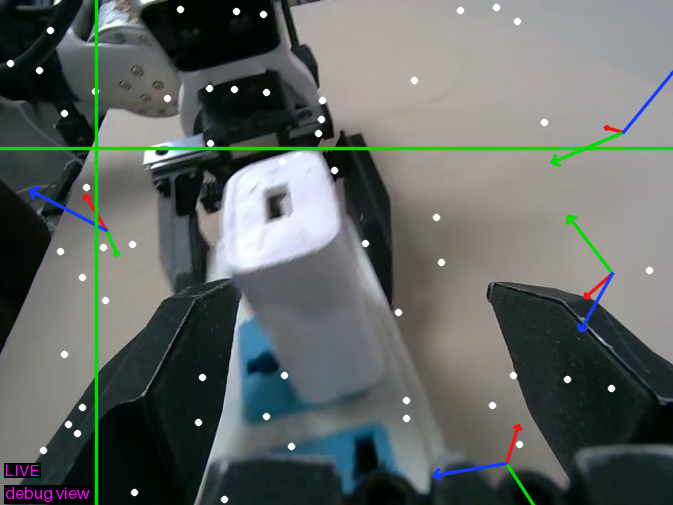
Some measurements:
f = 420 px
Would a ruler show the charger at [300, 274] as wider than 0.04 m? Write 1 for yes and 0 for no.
0
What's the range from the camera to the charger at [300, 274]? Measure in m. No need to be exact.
Depth: 0.09 m.
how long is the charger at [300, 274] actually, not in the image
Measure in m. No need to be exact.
I'd say 0.07 m.
